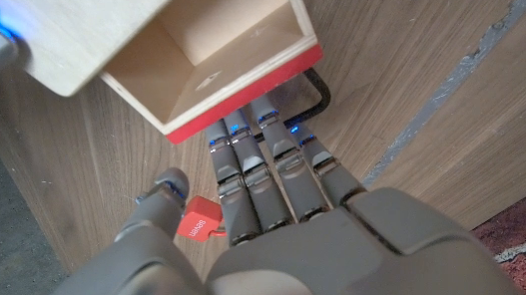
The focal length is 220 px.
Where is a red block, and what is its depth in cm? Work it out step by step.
Location: (201, 221)
Edge pixels: (197, 240), (212, 203)
Size in the image = √((212 − 197)² + (240 − 203)²) = 40 px
Physical size ≈ 6.4 cm
Distance = focal length × physical size ÷ size in the image = 220 × 6.4 ÷ 40 = 35.2 cm
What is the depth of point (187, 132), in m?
0.15
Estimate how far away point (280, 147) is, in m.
0.13
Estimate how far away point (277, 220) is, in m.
0.10
